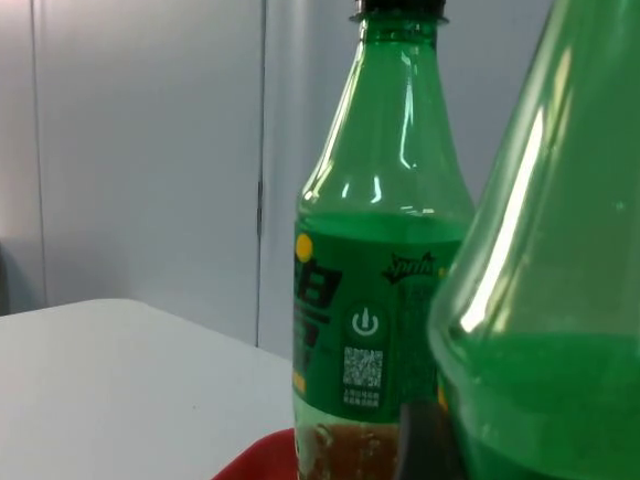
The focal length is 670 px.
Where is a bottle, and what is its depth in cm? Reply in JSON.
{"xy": [386, 208], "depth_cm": 20.8}
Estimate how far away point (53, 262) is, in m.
0.801
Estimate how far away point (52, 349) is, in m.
0.584
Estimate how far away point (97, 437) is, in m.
0.426
